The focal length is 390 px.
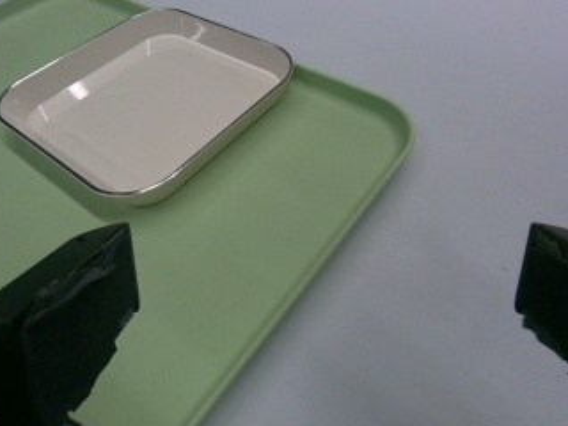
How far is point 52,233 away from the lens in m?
0.21

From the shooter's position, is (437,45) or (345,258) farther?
(437,45)

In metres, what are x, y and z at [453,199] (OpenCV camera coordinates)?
(0.090, -0.007, 0.201)

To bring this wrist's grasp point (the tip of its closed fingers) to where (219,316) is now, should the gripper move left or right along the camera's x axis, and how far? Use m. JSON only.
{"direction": "left", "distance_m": 0.040}

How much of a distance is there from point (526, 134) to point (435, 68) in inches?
3.11

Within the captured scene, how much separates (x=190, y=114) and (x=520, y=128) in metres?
0.21

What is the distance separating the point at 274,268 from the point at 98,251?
0.11 metres

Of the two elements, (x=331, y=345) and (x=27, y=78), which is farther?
(x=27, y=78)

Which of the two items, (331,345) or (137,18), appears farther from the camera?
(137,18)

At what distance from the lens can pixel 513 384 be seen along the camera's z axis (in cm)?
14.9

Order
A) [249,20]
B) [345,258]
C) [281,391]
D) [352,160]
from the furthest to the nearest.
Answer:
[249,20]
[352,160]
[345,258]
[281,391]

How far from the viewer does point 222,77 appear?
273 mm

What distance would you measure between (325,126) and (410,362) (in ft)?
0.47

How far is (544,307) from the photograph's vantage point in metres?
0.08

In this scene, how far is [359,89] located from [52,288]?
214mm

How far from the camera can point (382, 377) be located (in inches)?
6.04

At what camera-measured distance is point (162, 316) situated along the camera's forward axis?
174mm

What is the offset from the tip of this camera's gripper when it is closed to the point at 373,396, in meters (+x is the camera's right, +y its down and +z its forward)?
(0.024, 0.065, 0.037)

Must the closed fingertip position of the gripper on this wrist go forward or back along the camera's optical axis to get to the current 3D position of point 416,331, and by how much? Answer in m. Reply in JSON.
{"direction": "forward", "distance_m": 0.051}

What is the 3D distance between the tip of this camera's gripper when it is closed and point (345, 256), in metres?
0.08

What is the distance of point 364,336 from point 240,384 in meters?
0.06

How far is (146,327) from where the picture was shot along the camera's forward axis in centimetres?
17.1

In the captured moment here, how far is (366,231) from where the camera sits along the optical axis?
0.634ft

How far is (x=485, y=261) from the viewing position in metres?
0.18

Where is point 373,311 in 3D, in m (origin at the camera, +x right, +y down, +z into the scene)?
(0.040, 0.043, 0.169)

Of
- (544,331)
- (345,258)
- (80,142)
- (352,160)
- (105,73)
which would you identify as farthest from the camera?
(105,73)

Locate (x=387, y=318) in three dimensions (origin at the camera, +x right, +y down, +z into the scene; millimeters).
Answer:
(45, 46, 167)
